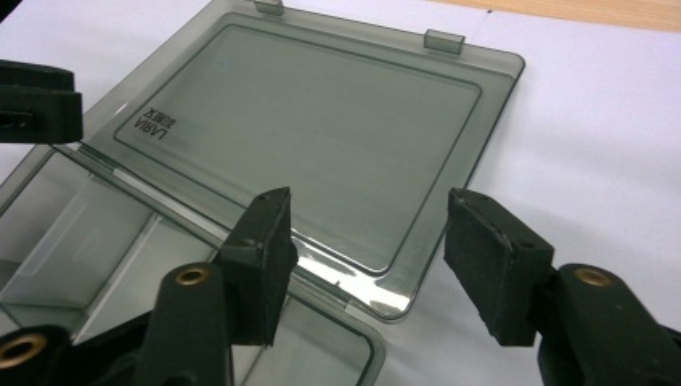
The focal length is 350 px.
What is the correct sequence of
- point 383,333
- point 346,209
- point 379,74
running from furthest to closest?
point 379,74, point 346,209, point 383,333

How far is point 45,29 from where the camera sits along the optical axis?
0.969ft

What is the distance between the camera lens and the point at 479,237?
0.08 m

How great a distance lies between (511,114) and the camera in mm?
162

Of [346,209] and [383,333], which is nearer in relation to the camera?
[383,333]

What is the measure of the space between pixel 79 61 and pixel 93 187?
0.561 feet

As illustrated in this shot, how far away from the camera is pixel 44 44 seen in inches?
11.31

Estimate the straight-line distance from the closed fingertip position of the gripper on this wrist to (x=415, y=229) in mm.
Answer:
48

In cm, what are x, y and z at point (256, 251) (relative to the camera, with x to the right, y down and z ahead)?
(-1.6, 1.1, 6.5)

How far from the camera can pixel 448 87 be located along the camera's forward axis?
0.18m

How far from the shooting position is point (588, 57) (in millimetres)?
164

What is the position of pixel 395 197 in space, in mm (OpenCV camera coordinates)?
(26, 2, 161)

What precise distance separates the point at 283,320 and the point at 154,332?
0.11 meters

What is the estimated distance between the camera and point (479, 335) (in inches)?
5.17

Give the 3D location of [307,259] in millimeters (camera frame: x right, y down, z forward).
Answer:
(-14, 29, 153)

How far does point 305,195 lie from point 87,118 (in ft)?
0.44

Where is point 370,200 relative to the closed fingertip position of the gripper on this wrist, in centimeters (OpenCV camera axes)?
(0.5, -0.3, 5.1)

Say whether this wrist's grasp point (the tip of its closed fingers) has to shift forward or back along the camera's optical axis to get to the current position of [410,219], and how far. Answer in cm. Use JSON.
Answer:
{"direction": "forward", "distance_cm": 4.2}

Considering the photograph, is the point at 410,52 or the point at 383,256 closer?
the point at 383,256

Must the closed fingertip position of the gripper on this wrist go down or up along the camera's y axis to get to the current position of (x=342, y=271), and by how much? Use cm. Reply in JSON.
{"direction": "down", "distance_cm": 2.7}

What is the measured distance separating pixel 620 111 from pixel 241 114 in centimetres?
18.7

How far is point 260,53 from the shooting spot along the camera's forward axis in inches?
8.59

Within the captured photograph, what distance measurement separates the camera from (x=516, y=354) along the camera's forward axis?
125 mm

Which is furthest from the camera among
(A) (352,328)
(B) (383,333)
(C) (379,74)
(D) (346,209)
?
(C) (379,74)

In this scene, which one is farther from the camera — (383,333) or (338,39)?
(338,39)

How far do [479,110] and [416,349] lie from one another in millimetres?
111

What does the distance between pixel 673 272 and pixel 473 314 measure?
0.07 m
